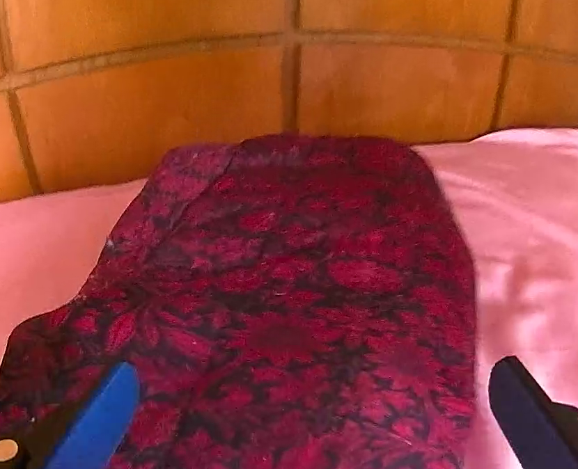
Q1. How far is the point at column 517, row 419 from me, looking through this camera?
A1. 3.4 inches

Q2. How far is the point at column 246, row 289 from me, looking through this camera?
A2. 7.0 inches

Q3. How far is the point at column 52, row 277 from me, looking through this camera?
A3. 13.7 inches

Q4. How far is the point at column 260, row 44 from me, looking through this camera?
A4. 21.5 inches

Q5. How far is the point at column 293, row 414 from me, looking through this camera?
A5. 5.6 inches

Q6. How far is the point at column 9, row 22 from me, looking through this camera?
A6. 16.6 inches

